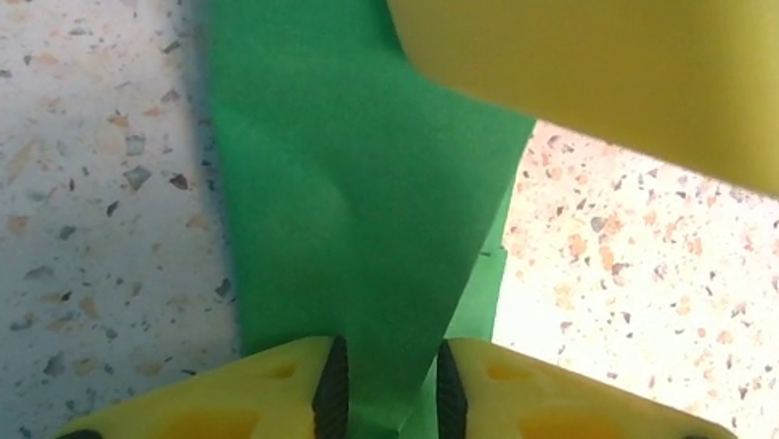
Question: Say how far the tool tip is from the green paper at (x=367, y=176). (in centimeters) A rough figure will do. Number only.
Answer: 3

